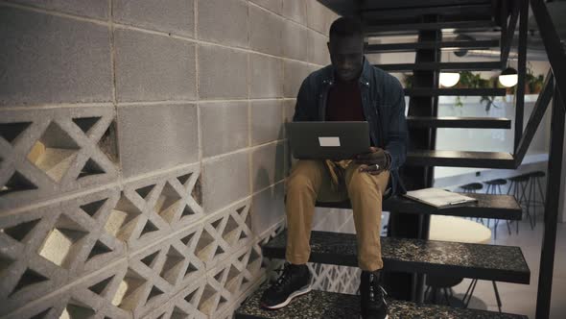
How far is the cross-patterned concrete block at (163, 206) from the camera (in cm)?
131.2
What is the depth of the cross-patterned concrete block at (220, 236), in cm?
168.9
